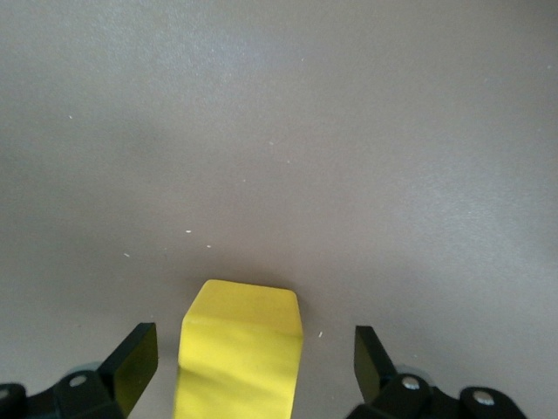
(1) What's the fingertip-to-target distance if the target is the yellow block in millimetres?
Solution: The yellow block is 33 millimeters away.
